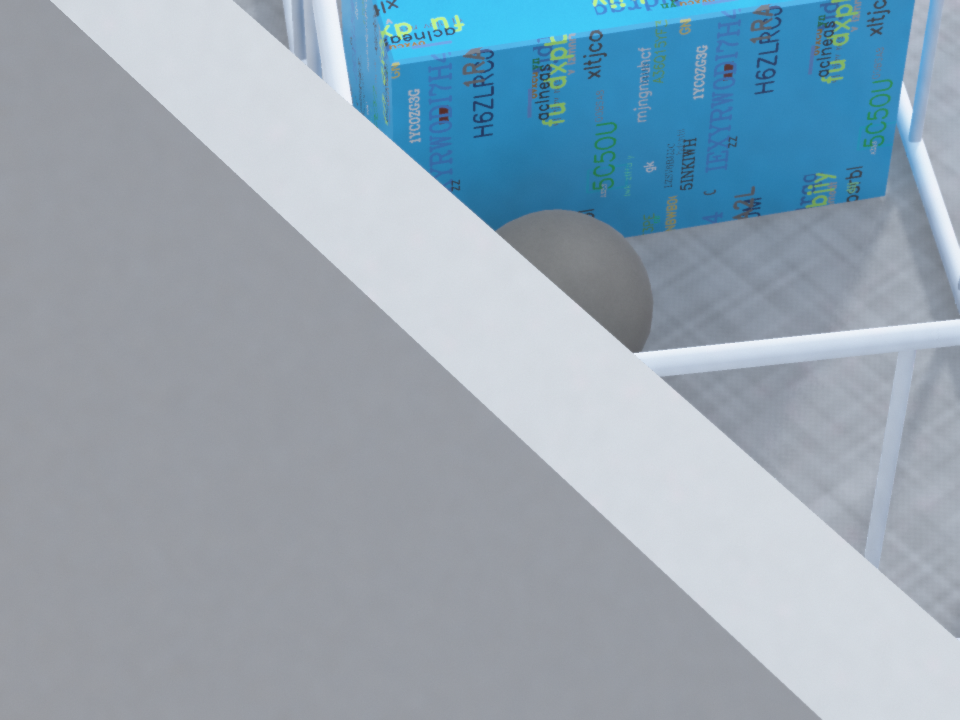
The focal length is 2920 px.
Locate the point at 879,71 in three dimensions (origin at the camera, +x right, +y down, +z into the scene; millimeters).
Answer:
(91, -66, 665)

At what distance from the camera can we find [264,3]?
0.743 m

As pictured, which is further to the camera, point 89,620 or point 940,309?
point 940,309

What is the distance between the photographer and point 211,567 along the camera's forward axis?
1.574ft

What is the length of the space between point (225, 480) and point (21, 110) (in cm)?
6.5

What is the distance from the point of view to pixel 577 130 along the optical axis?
0.658m

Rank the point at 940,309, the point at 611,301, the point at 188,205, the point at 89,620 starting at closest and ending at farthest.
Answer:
the point at 188,205 → the point at 89,620 → the point at 611,301 → the point at 940,309

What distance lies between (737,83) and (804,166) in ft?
0.117

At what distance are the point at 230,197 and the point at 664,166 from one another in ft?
0.944

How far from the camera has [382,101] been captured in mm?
655

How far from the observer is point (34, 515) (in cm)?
54.7

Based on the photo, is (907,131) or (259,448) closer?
(259,448)

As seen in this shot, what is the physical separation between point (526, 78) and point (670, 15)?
0.113 ft

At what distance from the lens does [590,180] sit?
2.202 feet

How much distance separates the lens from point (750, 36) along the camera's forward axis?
2.125 ft

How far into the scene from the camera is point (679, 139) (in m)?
0.668

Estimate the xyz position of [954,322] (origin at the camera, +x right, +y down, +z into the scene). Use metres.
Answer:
(0.086, -0.007, 0.529)

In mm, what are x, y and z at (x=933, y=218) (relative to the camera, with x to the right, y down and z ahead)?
(107, -33, 688)

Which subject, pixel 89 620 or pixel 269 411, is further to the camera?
pixel 89 620

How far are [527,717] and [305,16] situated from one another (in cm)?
27.7

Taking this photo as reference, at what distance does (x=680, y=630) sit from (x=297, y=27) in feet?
1.262

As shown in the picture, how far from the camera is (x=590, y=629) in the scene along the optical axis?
1.223 ft

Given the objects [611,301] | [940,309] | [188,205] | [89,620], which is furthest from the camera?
[940,309]
